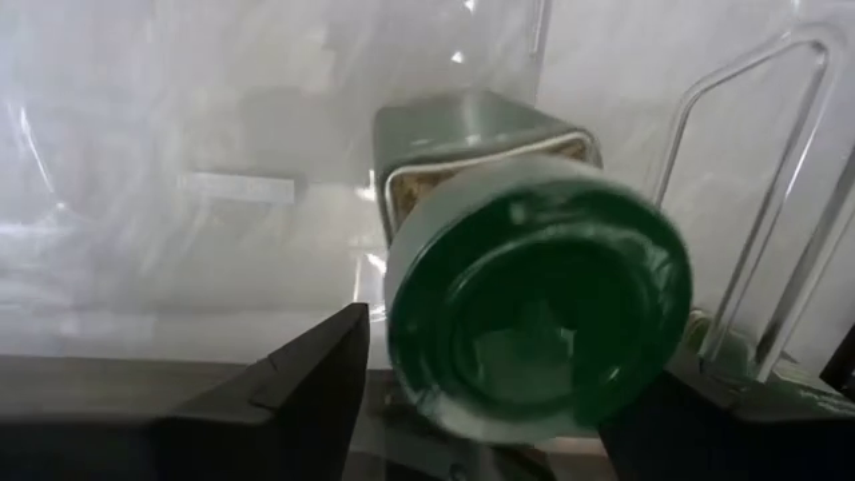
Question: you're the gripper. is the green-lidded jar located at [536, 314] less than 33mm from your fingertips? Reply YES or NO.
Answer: NO.

